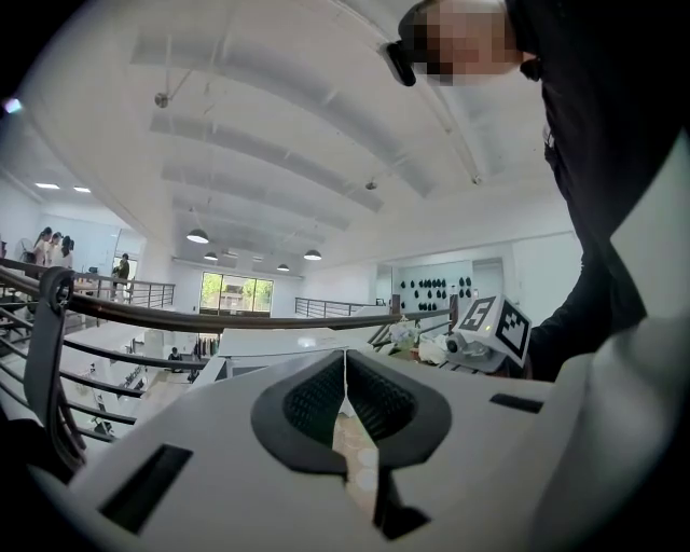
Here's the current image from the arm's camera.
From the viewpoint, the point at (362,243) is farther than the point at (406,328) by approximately 4.13 m.
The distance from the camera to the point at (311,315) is 6.28 m.
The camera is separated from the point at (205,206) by 3.60 m.
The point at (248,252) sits 5.81 m from the camera.
